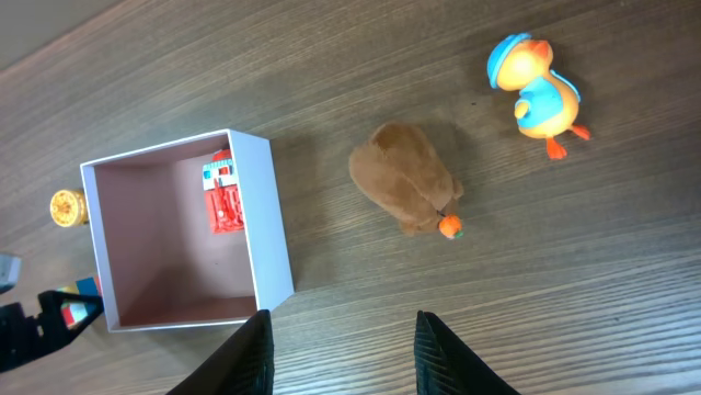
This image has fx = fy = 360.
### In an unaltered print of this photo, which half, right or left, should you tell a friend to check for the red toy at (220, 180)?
Left.

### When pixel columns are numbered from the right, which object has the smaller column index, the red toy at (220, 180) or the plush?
The plush.

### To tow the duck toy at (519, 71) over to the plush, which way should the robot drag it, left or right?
Left.

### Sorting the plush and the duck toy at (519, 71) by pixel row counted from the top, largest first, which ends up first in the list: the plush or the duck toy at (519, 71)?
The plush.

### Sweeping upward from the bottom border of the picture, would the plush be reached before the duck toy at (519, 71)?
Yes.

